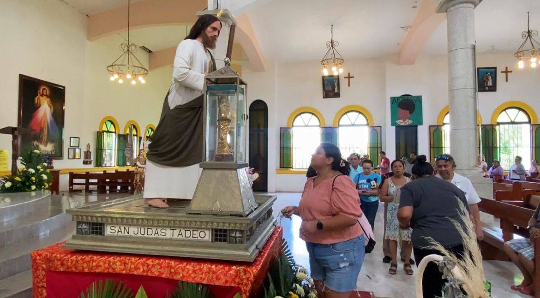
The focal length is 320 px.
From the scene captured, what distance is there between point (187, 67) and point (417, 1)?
25.9 ft

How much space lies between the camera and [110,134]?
36.3ft

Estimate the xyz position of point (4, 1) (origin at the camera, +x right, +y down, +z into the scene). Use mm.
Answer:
(-6008, -3335, 7258)

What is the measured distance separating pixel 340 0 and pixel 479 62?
7082mm

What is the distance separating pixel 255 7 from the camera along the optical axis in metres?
7.93

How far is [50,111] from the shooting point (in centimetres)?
856

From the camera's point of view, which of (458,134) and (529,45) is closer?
(458,134)

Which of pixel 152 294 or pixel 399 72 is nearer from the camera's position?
pixel 152 294

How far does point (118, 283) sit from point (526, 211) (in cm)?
404

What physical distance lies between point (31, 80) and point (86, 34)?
2568 mm

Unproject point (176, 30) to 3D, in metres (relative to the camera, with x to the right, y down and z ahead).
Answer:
(-3.21, -4.08, 11.02)

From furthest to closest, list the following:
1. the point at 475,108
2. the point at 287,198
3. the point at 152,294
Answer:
the point at 287,198 → the point at 475,108 → the point at 152,294

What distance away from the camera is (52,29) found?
8562 millimetres

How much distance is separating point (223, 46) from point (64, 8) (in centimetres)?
577

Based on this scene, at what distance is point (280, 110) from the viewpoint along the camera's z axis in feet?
41.2

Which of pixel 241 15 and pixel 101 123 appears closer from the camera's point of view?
pixel 241 15

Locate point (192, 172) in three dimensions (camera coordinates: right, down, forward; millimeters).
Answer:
(-492, 147, 2029)

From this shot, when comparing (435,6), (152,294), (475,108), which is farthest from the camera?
(435,6)

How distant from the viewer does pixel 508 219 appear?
3.78 meters

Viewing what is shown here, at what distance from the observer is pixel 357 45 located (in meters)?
10.9

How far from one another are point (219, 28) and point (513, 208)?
3823 millimetres

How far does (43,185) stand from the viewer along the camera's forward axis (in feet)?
19.1

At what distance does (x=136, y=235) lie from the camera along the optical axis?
5.39 feet
